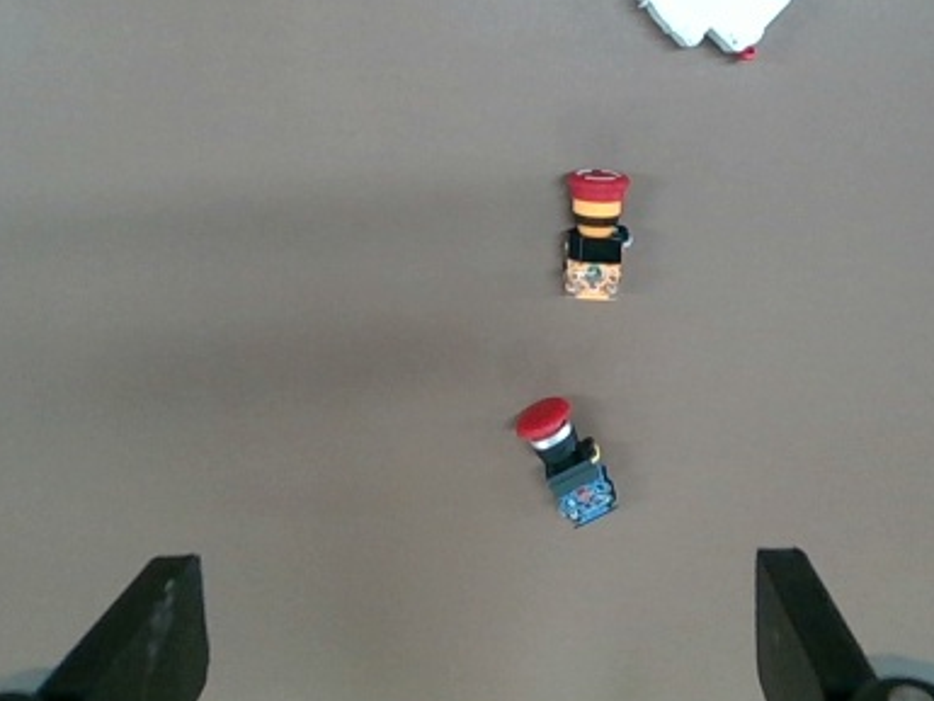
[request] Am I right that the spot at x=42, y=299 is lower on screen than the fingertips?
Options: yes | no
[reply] no
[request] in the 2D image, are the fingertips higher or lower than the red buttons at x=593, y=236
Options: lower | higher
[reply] lower
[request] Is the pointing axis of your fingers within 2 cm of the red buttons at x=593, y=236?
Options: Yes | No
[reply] No
